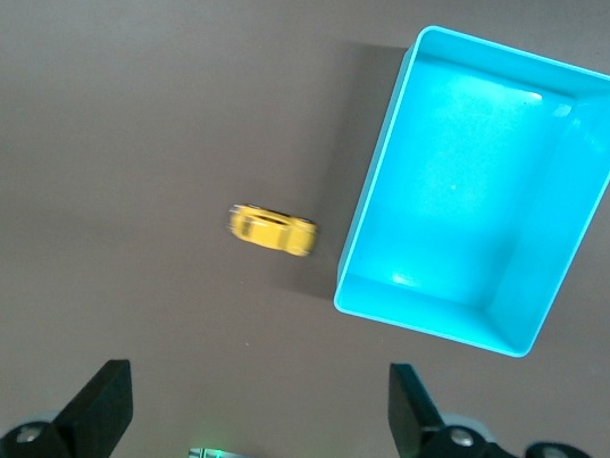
Q1. Is the gripper going to be short of the yellow beetle car even after moving 0.6m in the direction it points? Write 1 for yes and 0 for no.
A1. 0

